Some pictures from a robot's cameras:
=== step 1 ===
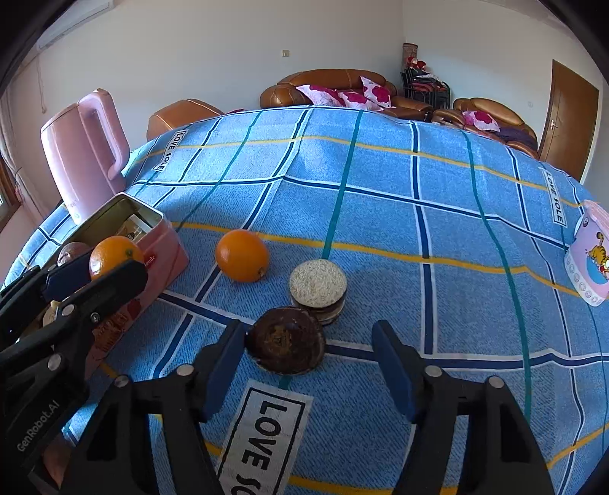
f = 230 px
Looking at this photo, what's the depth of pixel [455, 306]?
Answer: 13.2 centimetres
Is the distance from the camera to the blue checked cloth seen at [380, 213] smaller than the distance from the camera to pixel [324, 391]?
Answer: no
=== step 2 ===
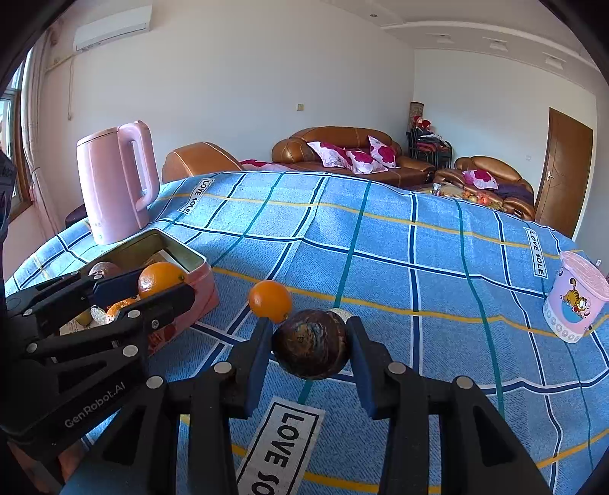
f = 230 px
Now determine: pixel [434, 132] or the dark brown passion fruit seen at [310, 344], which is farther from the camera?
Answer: pixel [434, 132]
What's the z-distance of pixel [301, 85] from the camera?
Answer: 216.4 centimetres
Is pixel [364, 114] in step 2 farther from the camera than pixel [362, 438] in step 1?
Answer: yes
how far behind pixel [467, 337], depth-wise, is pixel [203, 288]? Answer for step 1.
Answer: 4.5 centimetres
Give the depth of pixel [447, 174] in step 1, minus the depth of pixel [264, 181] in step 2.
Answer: -17.5 centimetres
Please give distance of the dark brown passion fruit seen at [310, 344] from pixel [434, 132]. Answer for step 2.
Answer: 450.6 centimetres
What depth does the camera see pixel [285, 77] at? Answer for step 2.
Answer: 201.4 centimetres
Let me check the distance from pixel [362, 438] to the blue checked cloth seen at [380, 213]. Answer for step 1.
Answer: 17.8 centimetres
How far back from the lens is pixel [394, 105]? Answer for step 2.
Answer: 307.7 centimetres
